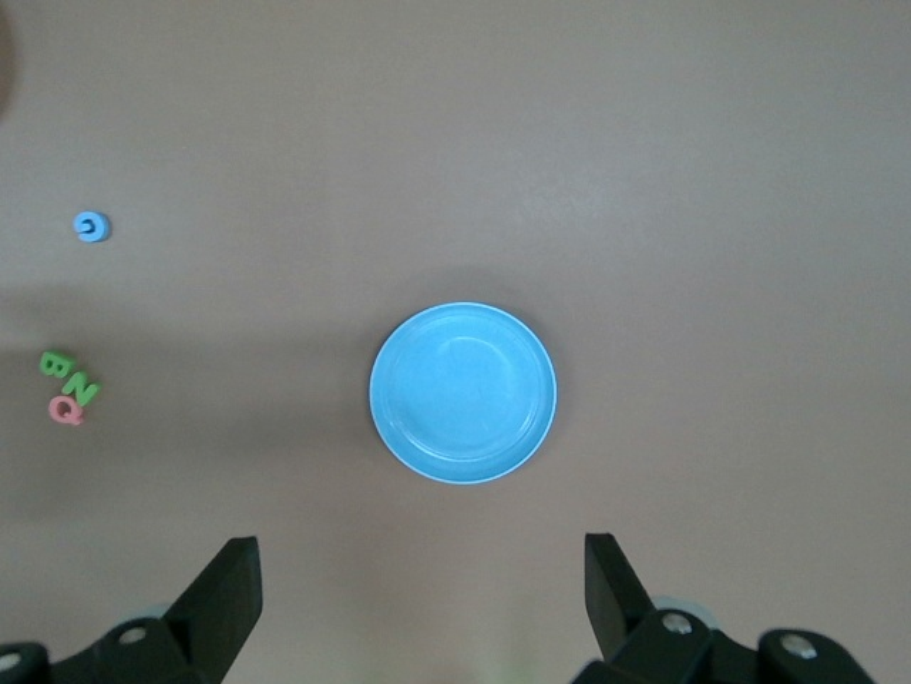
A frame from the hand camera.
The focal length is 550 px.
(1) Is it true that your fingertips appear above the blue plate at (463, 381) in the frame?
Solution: No.
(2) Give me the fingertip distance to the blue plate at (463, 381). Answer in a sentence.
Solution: The blue plate is 0.440 m away.
